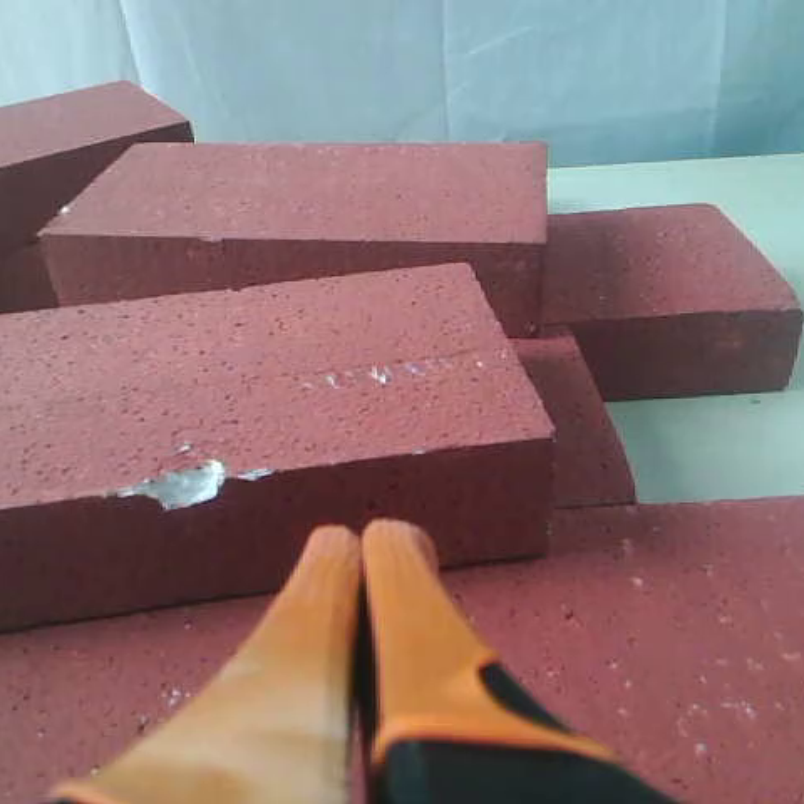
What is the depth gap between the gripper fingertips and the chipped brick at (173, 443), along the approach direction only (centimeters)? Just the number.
12.7
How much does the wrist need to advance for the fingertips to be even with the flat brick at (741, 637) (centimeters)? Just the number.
10.0
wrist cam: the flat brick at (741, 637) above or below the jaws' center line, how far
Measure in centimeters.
8.9 down
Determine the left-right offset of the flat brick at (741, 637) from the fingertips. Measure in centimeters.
11.1 right
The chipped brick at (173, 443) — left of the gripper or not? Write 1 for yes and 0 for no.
1
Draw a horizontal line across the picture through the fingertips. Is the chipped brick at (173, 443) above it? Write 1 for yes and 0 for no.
1
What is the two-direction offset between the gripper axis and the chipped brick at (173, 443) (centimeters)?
5.8 left, then 3.8 down
